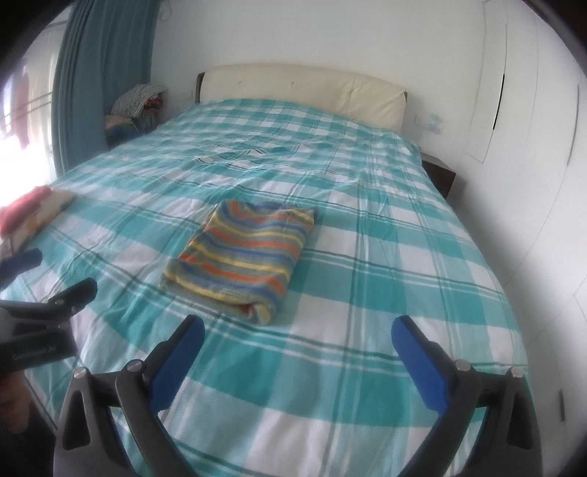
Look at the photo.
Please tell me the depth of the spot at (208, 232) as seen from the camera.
Around 0.362 m.

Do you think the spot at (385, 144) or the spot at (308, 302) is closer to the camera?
The spot at (308, 302).

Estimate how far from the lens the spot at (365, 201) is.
Around 0.555 m.

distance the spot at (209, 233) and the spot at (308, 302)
Around 0.200 m.

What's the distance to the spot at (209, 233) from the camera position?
Around 0.362 m.

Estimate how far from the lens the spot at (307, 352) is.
Around 0.251 m.

